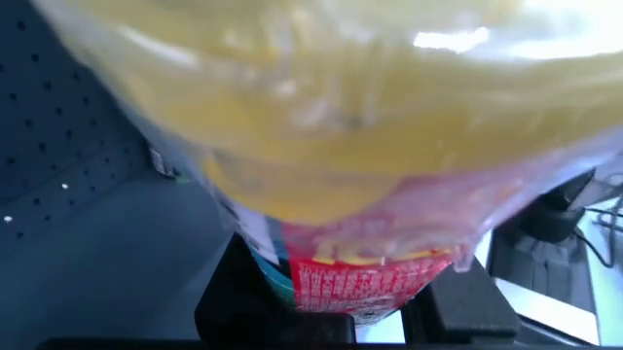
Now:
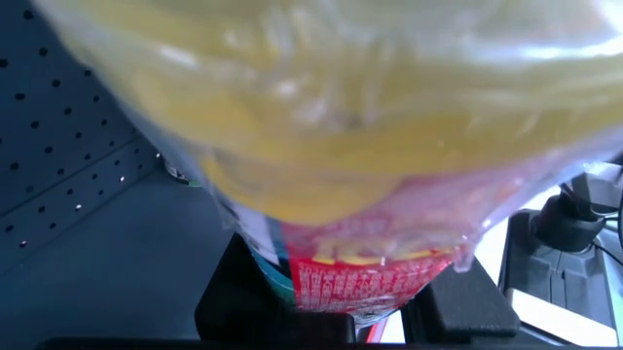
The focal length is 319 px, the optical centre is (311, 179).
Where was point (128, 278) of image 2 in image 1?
[115, 265]
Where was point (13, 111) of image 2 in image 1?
[8, 110]
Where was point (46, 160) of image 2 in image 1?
[39, 157]
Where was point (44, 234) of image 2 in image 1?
[38, 226]
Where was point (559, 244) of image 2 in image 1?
[542, 235]
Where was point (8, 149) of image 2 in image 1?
[4, 145]
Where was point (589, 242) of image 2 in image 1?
[570, 232]
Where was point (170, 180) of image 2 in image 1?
[159, 177]
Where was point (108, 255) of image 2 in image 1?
[98, 245]
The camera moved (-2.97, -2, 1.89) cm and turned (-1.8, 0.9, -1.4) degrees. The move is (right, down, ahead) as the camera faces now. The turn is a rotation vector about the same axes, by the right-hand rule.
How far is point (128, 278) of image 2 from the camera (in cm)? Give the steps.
Match in image 1: (115, 265)
Lens distortion: small
Corrected for the turn = (115, 265) rotated by (1.8, -0.9, 1.4) degrees = (108, 250)
Parallax in y = 250 - 278 = -28 px
Pixels from centre = 250 - 179 = 71 px
Depth = (focal length · move down - pixels from centre · move ahead) / parallax = (319 · (-2) - 71 · 1.89) / (-28) = (-638 - 134.19) / (-28) = -772.19 / (-28) = 27.6 cm
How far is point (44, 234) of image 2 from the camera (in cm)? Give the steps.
Match in image 1: (38, 226)
Lens distortion: small
Corrected for the turn = (38, 226) rotated by (1.8, -0.9, 1.4) degrees = (29, 210)
Parallax in y = 210 - 234 = -24 px
Pixels from centre = 210 - 179 = 31 px
Depth = (focal length · move down - pixels from centre · move ahead) / parallax = (319 · (-2) - 31 · 1.89) / (-24) = (-638 - 58.59) / (-24) = -696.59 / (-24) = 29.0 cm
